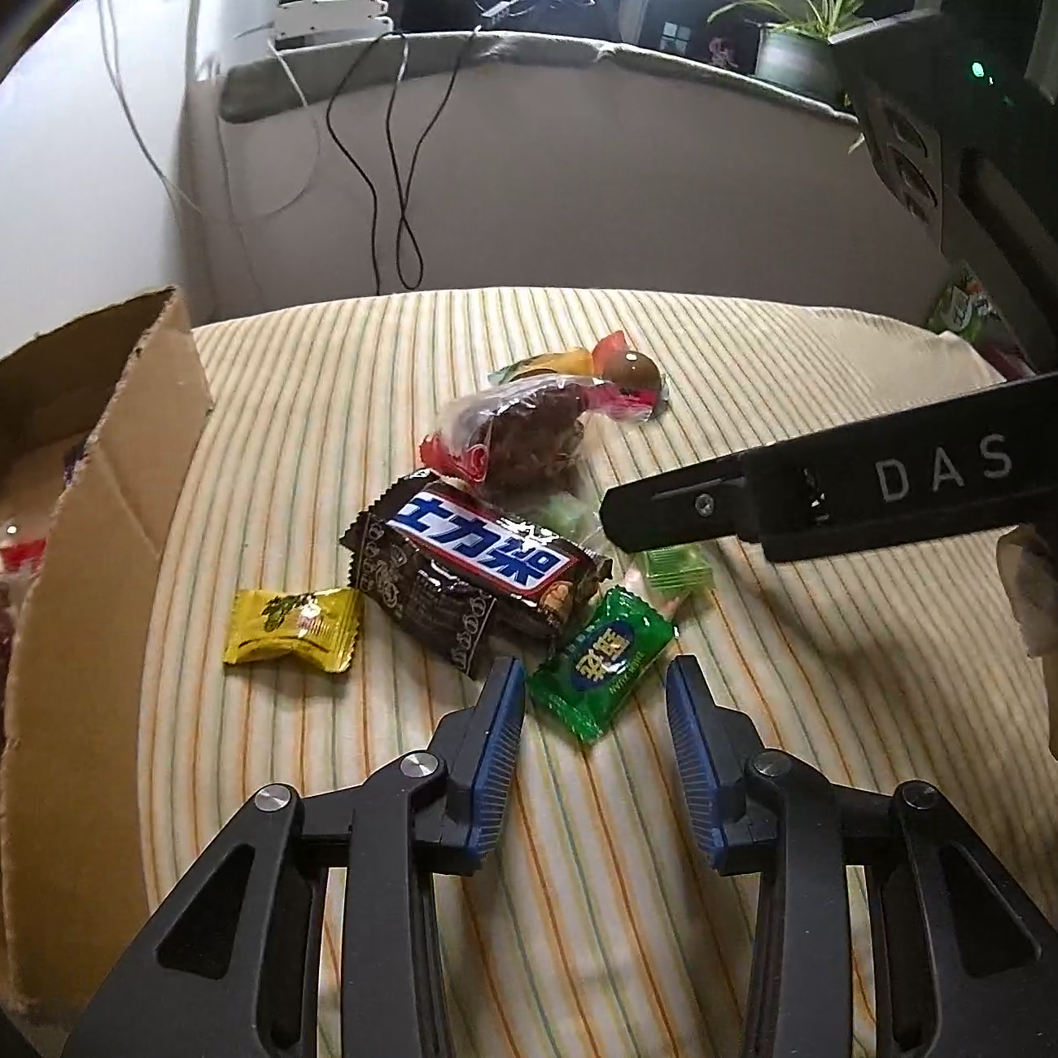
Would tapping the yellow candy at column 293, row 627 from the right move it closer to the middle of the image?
no
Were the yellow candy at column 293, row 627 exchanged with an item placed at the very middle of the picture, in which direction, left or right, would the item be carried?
left
